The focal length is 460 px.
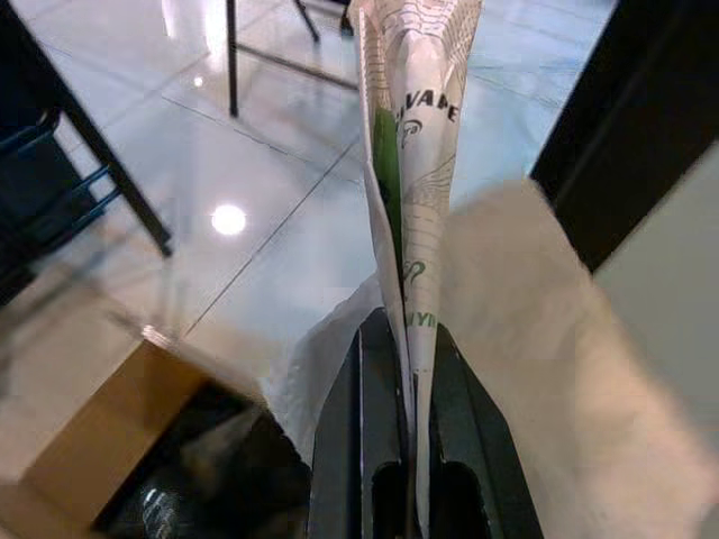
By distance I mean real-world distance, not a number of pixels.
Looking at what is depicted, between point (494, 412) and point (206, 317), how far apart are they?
2.774 feet

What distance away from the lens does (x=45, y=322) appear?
832 millimetres

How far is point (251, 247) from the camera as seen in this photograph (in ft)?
3.08

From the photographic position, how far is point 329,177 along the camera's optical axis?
104.7cm

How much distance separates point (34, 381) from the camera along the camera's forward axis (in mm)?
785

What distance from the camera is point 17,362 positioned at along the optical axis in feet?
2.62

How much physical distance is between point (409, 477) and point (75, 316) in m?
0.94

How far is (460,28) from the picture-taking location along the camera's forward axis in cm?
10.2

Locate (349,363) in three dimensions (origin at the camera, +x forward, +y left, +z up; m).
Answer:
(0.081, 0.002, -0.017)

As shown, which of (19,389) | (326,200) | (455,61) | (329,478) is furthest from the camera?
(326,200)

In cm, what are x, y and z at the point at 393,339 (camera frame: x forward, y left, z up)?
(8.1, -0.6, -1.3)

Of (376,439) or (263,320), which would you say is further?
(263,320)

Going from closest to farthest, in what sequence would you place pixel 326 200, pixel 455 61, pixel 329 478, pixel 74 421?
pixel 329 478
pixel 455 61
pixel 74 421
pixel 326 200

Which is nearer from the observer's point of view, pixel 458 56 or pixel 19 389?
pixel 458 56

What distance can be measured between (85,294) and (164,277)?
0.472ft

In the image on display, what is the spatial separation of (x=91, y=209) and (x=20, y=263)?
0.490 ft

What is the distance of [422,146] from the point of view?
84 mm

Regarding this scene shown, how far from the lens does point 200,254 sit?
92.3 centimetres

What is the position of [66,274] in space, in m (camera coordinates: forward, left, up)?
(0.881, 0.568, -0.020)

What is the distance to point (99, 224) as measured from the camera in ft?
3.10

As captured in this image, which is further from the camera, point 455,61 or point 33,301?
point 33,301

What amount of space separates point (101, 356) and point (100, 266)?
0.617 ft

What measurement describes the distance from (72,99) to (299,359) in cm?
72.3
